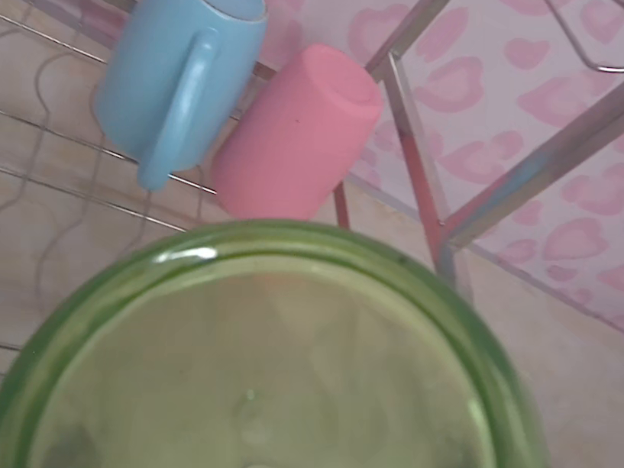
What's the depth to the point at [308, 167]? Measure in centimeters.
30.5 cm from the camera.

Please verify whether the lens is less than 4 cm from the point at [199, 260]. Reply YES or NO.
NO

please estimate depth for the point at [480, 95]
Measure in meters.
The depth is 0.500 m.

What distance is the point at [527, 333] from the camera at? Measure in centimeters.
Roughly 57.8 cm from the viewpoint.

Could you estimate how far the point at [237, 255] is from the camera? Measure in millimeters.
I'd say 83 mm.

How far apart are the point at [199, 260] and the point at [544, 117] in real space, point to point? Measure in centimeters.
Estimated: 51.4 cm.

